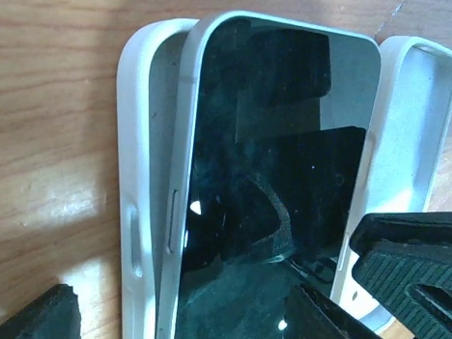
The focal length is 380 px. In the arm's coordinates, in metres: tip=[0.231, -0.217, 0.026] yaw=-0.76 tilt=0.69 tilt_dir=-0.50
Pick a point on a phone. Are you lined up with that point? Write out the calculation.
Phone: pixel (277, 93)
Where the gripper would land if lowered straight down: (176, 303)
Offset right in the image ≈ 0.030 m
Offset up in the image ≈ 0.052 m
Image right, in the arm's axes = (cos(yaw), sin(yaw)) = (cos(-0.76), sin(-0.76)) = (0.725, -0.689)
Image up, in the arm's axes = (-sin(yaw), cos(yaw)) = (0.689, 0.725)
Move = offset right × image right + offset up × image up = 0.030 × (0.725, -0.689) + 0.052 × (0.689, 0.725) = (0.058, 0.017) m
Goal = tip + move = (0.231, -0.217) + (0.058, 0.017) = (0.289, -0.200) m
Length of the move = √(0.058² + 0.017²) = 0.060 m
Lined up (within 0.02 m)? 0.060 ≥ 0.02, so no
